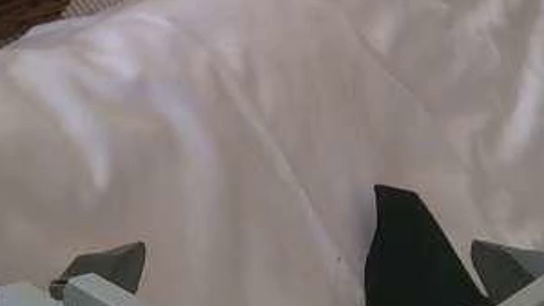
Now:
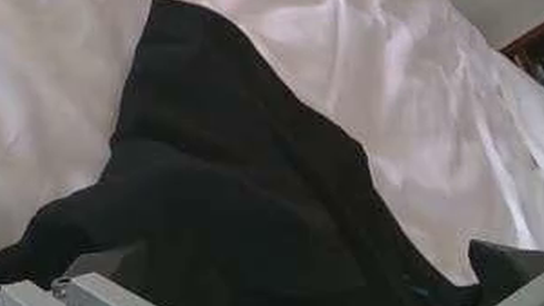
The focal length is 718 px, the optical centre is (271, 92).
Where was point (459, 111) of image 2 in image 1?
out of view
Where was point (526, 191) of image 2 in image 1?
out of view
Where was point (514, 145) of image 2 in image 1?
out of view
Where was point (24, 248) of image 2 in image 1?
out of view
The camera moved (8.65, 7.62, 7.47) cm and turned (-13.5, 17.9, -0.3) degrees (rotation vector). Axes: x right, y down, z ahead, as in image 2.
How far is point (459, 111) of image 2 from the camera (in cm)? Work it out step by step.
In image 1: out of view, so can't triangulate
Estimated depth ≈ 95.6 cm
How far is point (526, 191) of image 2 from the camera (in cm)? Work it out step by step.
In image 1: out of view, so can't triangulate
Estimated depth ≈ 99.6 cm
